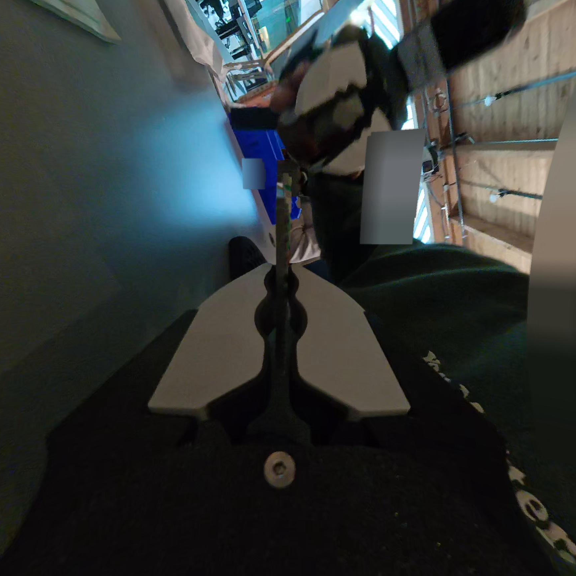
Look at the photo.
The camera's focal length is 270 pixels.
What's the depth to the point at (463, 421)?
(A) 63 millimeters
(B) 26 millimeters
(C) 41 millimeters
(A)
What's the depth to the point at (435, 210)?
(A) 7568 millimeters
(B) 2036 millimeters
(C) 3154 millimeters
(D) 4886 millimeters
(D)
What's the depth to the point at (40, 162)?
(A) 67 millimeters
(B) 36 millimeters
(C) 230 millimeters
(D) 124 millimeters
(D)
